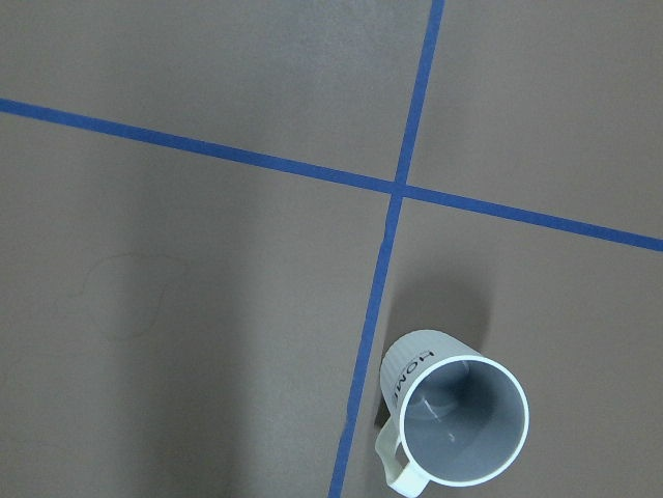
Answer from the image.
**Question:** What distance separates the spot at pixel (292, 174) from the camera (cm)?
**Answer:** ~37.8 centimetres

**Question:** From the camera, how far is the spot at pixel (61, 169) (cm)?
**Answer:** ~36.6 centimetres

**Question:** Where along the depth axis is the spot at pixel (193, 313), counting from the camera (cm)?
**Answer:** ~37.7 centimetres

